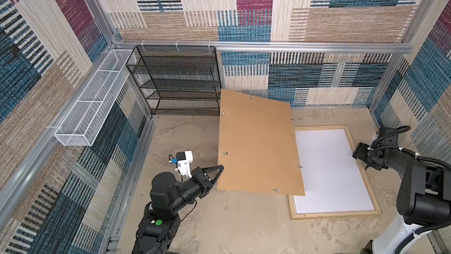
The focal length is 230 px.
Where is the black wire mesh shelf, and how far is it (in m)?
(163, 72), 1.083 m
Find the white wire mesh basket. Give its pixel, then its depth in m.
(82, 123), 0.720 m
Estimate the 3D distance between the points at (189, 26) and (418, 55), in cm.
91.5
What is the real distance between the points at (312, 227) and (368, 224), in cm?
20.8
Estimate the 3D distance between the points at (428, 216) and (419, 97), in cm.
60.1
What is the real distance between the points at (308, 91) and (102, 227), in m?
1.08
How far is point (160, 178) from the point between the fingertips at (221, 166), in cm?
20.5
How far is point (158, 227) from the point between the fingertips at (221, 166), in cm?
25.0
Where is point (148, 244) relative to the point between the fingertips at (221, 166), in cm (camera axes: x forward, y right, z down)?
-21.4, -13.8, 14.3
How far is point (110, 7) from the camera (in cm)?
85.6
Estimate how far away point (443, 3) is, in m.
0.80
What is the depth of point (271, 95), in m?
1.22
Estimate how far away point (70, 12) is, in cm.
74.3
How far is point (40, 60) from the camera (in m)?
0.63
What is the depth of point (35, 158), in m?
0.58
